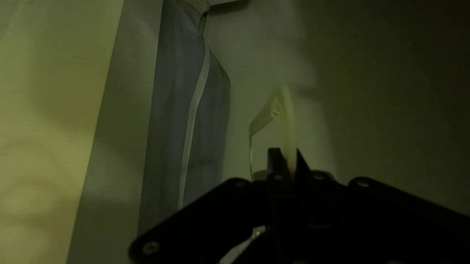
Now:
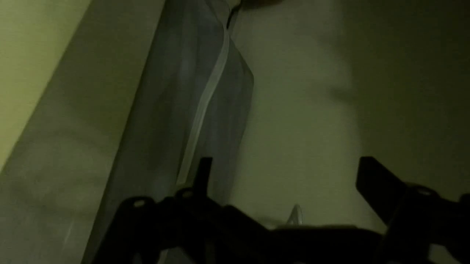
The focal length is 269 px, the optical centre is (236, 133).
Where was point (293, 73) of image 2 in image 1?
[264, 75]
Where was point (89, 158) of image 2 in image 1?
[128, 171]
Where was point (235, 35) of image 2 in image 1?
[205, 38]
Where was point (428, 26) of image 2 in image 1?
[374, 30]
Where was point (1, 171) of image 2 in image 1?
[81, 190]
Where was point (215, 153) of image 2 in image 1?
[206, 154]
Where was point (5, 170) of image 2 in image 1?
[82, 189]
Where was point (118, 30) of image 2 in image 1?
[133, 54]
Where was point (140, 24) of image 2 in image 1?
[146, 45]
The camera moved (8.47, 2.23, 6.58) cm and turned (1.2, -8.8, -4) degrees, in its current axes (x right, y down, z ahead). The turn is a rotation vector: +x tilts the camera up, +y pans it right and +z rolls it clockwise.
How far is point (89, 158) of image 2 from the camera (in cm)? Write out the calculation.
Match in image 1: (128, 171)
Lens distortion: small
With the camera's turn undone = (128, 171) rotated by (-1.2, 8.8, 4) degrees = (171, 169)
Parallax in x = 171 - 89 = 82 px
Pixels from centre = 171 - 236 = -65 px
Depth = (focal length * move right - pixels from centre * move ahead) / parallax = (269 * 8.47 - (-65) * 6.58) / 82 = (2278.43 - (-427.7)) / 82 = 2706.13 / 82 = 33.0 cm
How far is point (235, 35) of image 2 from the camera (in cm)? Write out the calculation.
Match in image 1: (205, 38)
Lens distortion: small
With the camera's turn undone = (205, 38) rotated by (-1.2, 8.8, 4) degrees = (253, 44)
Parallax in x = 253 - 235 = 18 px
Pixels from centre = 253 - 236 = 17 px
Depth = (focal length * move right - pixels from centre * move ahead) / parallax = (269 * 8.47 - 17 * 6.58) / 18 = (2278.43 - 111.86) / 18 = 2166.57 / 18 = 120.4 cm
